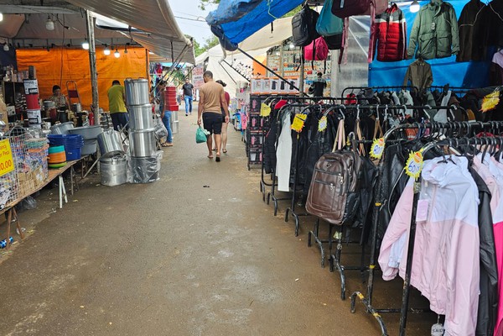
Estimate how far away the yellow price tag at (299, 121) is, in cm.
435.5
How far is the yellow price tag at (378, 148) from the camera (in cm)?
276.0
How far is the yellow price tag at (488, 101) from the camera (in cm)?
325.2
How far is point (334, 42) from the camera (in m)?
6.008
